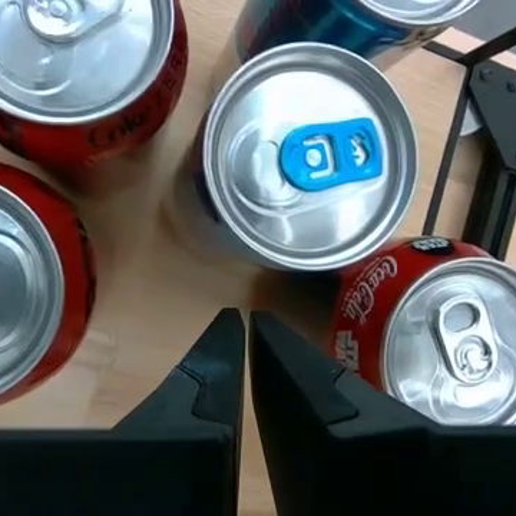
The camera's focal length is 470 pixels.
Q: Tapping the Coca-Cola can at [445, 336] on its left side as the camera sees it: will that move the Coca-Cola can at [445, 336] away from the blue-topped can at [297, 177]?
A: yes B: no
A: A
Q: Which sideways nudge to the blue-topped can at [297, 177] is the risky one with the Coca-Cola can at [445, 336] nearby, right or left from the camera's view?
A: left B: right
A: B
